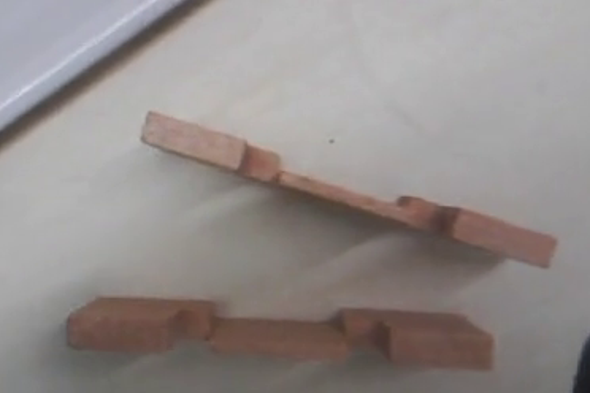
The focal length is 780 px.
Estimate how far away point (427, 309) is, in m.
0.157
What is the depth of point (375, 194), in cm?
15.7
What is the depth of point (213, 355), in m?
0.158
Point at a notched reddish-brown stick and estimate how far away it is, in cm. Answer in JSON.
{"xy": [221, 151], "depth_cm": 13.6}
